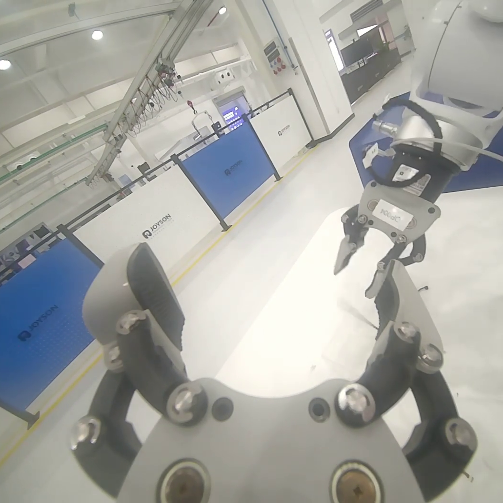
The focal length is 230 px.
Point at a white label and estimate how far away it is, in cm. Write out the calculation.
Position in the image: (386, 212)
Edges: (376, 206), (408, 223)
Apparent size = sqrt((408 - 376)^2 + (223 - 206)^2) = 36 px
True size ≈ 3.5 cm
Depth = focal length * true size / apparent size = 230 * 3.5 / 36 = 22.4 cm
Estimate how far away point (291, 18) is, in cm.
353.2
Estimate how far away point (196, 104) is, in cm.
553.2
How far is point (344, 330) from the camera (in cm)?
38.5
